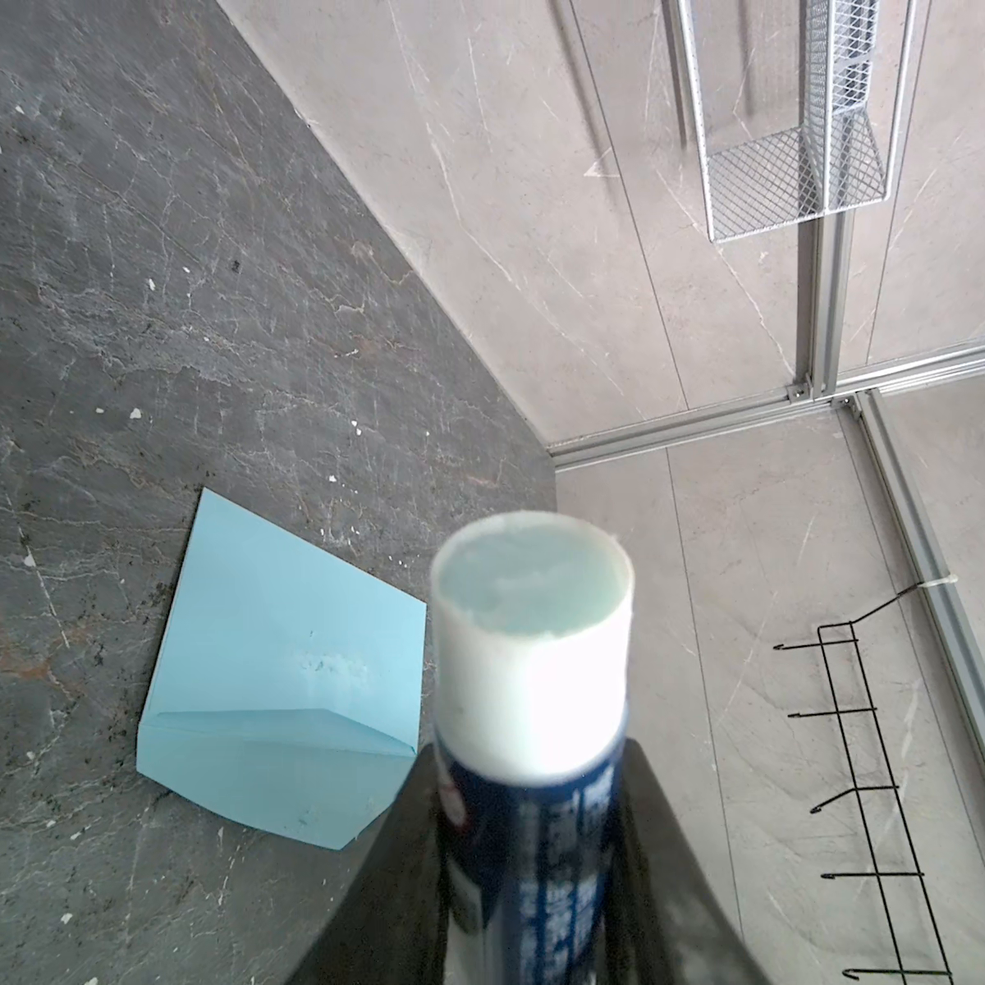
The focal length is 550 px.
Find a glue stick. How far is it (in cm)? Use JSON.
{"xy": [518, 627], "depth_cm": 5.6}
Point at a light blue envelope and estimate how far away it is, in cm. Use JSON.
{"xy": [282, 709], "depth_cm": 30.9}
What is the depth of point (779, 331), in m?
0.731
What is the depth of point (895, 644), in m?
0.673
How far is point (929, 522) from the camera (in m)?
0.694
